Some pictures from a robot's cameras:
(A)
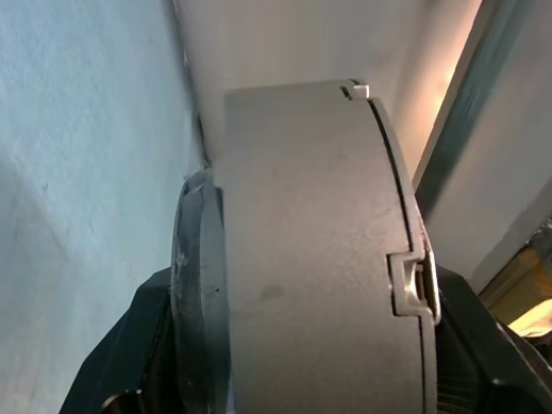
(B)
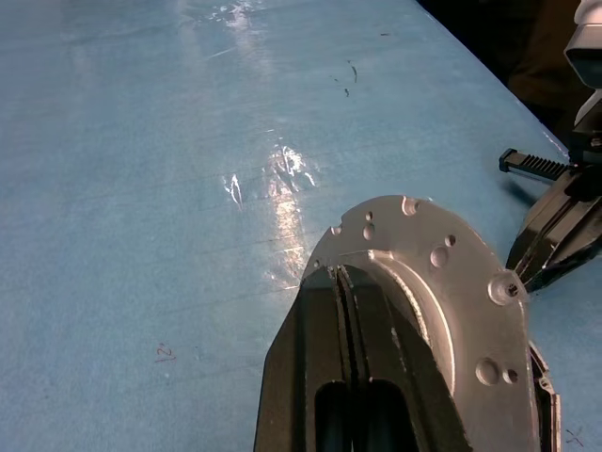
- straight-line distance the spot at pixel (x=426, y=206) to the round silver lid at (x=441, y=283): 23 millimetres
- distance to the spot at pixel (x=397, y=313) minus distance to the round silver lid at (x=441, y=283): -25 millimetres
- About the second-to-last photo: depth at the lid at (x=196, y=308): 71 millimetres
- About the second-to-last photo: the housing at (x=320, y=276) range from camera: 65 millimetres
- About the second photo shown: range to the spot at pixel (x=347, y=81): 308 millimetres
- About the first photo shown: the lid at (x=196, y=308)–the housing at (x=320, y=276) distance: 22 millimetres
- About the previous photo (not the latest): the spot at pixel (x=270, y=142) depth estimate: 76 millimetres
